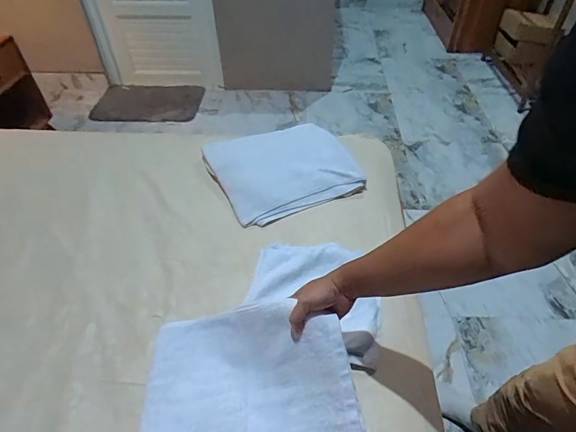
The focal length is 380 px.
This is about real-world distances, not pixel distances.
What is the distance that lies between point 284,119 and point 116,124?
867mm

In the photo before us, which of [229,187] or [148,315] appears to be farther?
[229,187]

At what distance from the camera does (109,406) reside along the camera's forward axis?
0.59 m

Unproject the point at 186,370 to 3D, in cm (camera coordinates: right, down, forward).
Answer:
(-16.5, 25.1, 62.4)

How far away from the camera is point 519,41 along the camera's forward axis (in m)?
2.08

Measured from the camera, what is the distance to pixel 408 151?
178.2 cm

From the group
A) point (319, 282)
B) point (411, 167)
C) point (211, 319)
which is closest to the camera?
point (319, 282)

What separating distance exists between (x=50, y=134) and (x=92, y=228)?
51.0 centimetres

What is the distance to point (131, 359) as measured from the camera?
0.65 m

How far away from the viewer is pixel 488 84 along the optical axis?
2.16 metres

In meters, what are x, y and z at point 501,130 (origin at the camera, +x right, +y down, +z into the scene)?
(1.064, -0.426, 1.896)

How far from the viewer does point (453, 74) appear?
225.7 centimetres

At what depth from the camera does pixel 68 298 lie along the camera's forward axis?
2.386 ft

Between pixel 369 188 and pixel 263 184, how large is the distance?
10.13 inches

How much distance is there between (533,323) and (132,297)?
3.921 ft

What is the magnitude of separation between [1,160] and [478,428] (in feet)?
4.77

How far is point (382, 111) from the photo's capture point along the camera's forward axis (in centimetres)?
203.7

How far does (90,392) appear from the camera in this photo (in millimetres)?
606

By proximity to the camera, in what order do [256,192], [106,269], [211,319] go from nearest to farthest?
[211,319] → [106,269] → [256,192]

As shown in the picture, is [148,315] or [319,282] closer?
[319,282]

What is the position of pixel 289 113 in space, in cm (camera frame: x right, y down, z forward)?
(0.9, -52.9, 197.8)

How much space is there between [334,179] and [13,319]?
2.284ft

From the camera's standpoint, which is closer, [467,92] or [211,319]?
[211,319]
